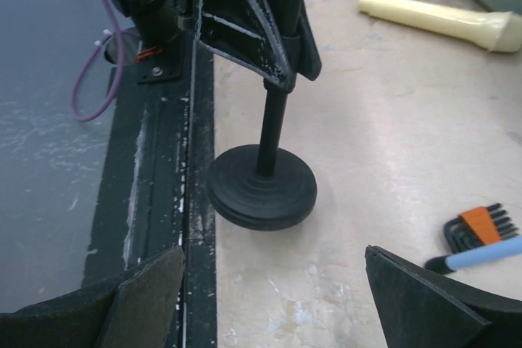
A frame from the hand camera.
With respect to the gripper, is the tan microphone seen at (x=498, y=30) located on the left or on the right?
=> Right
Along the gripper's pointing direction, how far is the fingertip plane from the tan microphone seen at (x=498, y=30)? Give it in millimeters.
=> About 340 mm
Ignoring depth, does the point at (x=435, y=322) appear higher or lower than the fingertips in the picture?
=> Lower
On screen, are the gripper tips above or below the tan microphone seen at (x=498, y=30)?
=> Below
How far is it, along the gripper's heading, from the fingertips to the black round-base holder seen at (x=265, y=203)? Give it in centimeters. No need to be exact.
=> About 11 cm
